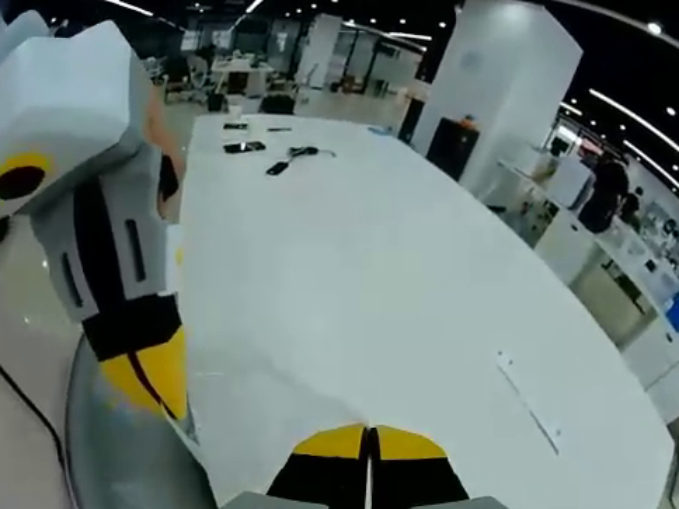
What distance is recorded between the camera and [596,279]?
3.235m

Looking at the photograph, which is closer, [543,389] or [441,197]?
[543,389]

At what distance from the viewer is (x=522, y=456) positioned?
0.360m

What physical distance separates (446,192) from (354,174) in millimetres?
419

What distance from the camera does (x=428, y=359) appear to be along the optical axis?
1.666 ft

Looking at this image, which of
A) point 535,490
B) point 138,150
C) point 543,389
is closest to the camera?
point 138,150

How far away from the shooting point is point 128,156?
9.6 cm

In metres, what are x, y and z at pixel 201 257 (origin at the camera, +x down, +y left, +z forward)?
(0.001, 0.295, 0.584)

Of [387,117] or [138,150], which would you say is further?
[387,117]

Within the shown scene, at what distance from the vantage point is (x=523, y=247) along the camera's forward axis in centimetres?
99.7

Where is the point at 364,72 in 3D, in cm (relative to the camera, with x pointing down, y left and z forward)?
(-408.0, -44.2, 568.3)

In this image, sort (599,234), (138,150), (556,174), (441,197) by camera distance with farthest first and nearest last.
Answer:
(556,174) → (599,234) → (441,197) → (138,150)

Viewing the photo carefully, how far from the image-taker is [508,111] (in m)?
2.360

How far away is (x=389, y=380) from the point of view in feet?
1.499

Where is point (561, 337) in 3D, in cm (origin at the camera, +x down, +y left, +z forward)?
(22.2, -62.2, 63.7)

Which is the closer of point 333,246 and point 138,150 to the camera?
point 138,150

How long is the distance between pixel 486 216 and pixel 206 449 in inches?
47.68

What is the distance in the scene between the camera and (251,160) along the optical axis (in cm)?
99.9

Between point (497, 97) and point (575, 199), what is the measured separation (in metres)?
1.248

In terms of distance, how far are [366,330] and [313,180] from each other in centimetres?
59.9

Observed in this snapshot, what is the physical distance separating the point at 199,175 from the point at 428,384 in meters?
0.861

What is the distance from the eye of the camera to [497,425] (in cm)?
41.1

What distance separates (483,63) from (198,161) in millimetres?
2934
